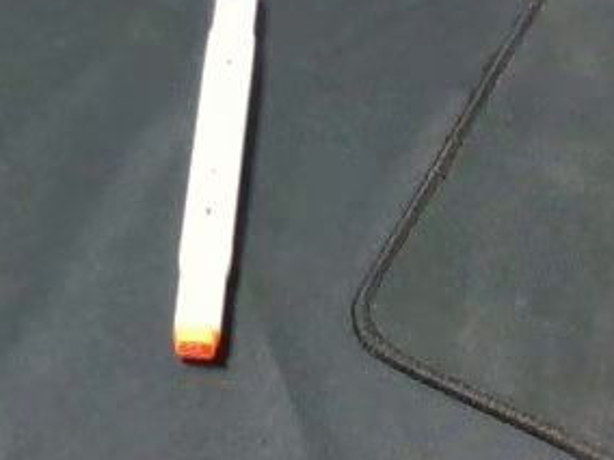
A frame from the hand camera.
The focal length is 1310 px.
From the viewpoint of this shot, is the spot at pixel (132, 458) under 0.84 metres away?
yes
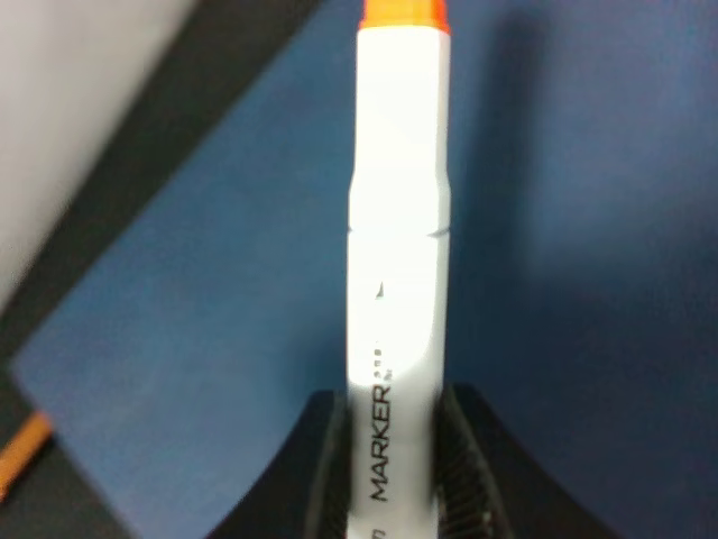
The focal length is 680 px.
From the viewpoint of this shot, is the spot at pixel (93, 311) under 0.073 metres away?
no
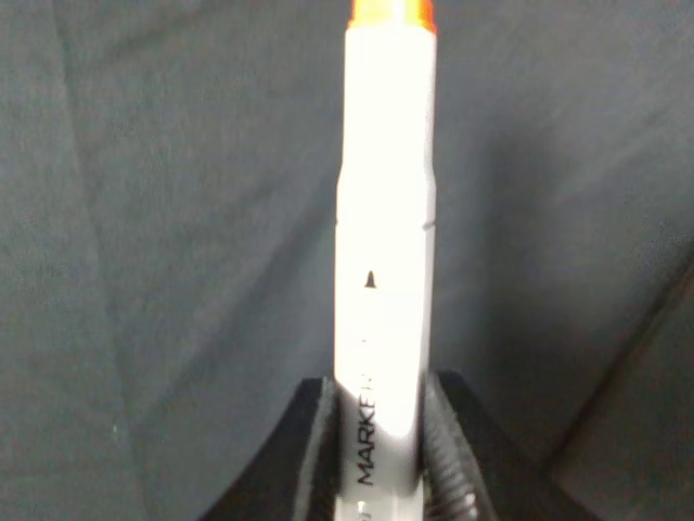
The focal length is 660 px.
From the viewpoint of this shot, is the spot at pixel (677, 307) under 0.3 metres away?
yes
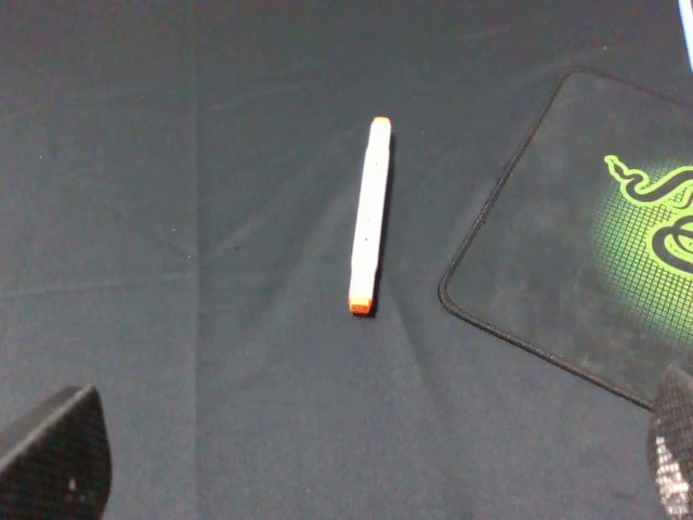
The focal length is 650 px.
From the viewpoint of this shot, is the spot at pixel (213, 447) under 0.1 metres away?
no
